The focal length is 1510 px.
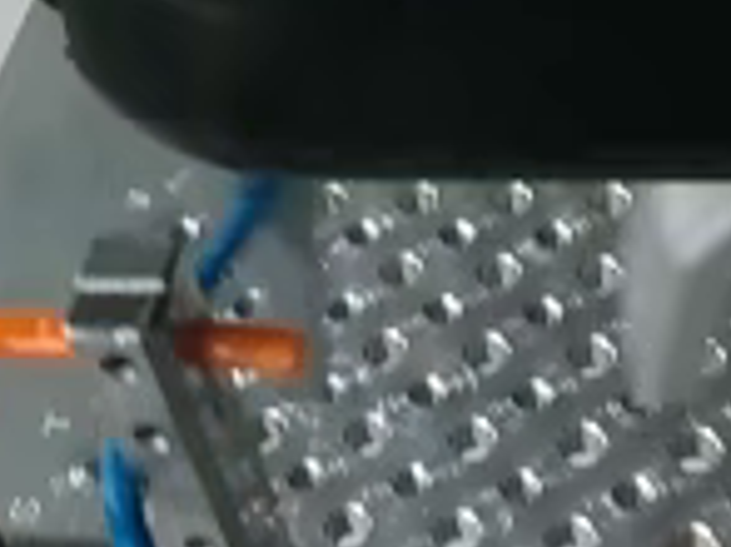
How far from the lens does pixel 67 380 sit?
31.0 centimetres

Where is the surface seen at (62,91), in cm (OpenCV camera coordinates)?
(-7.4, -4.4, 36.8)

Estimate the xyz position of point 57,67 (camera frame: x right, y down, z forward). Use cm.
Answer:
(-7.6, -5.1, 37.4)

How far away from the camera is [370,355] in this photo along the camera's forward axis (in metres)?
0.301

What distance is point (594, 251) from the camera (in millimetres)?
305

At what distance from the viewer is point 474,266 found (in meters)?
0.308

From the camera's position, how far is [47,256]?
1.095 ft

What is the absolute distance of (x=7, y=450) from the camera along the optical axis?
0.301m

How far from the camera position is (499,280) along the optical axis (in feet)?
1.008

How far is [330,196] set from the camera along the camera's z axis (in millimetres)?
328

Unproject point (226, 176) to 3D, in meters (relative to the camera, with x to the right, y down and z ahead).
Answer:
(-0.031, -0.022, 0.340)

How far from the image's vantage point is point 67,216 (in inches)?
13.39

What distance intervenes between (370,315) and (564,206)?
0.155 feet

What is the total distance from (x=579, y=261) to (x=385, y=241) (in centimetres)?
4.1
